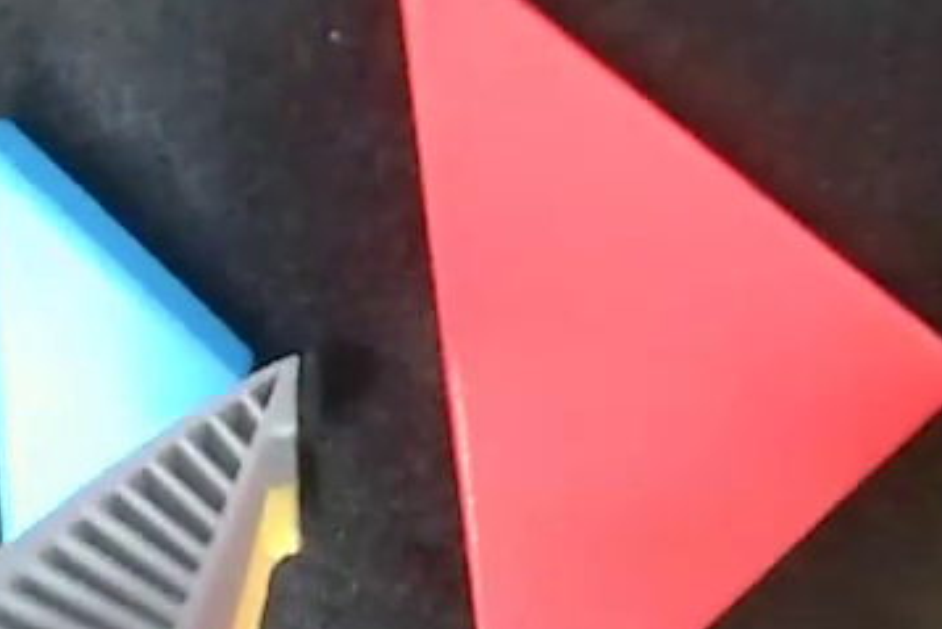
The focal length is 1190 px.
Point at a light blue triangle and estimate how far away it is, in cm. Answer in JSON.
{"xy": [82, 335], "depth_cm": 11.5}
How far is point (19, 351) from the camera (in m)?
0.116
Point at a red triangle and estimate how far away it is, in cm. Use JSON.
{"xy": [632, 359], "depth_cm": 11.4}
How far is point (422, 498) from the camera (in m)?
0.127
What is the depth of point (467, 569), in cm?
13.1
